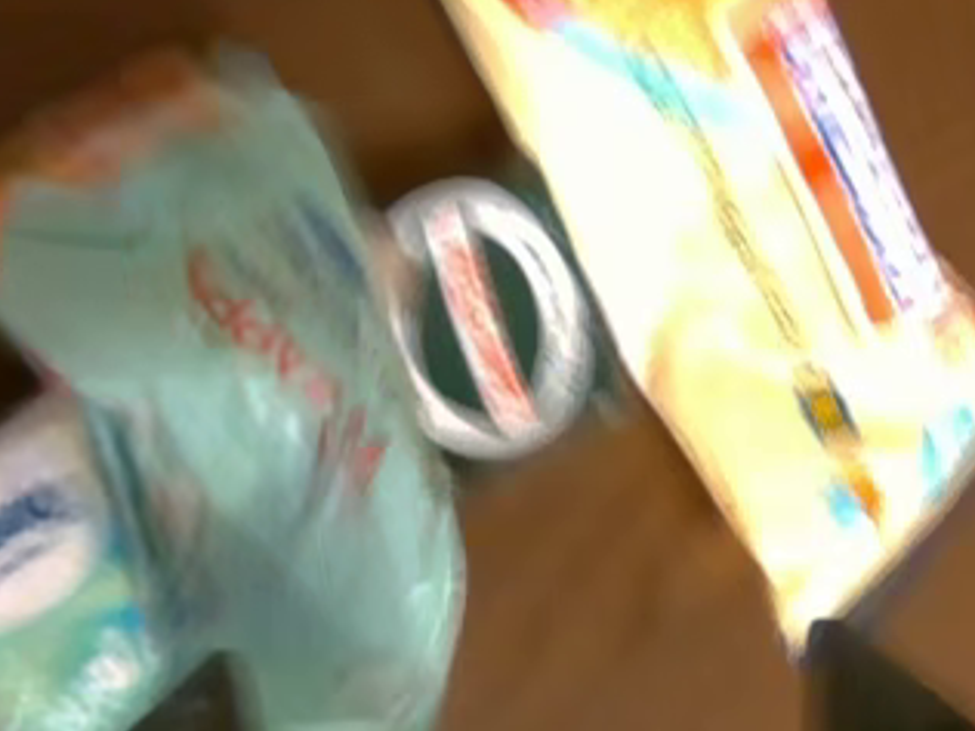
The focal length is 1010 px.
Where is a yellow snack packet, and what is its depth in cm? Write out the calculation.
Location: (828, 365)
Endpoints: (581, 261), (868, 110)
Apparent size = sqrt((868 - 581)**2 + (261 - 110)**2) = 324 px
Physical size ~ 7.9 cm
Distance from the camera = focal length * physical size / apparent size = 1010 * 7.9 / 324 = 24.6 cm
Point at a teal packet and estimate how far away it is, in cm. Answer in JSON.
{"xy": [183, 285], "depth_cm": 16.8}
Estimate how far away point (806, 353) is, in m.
0.255
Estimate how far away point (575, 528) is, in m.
0.270
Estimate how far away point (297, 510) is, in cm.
17.0
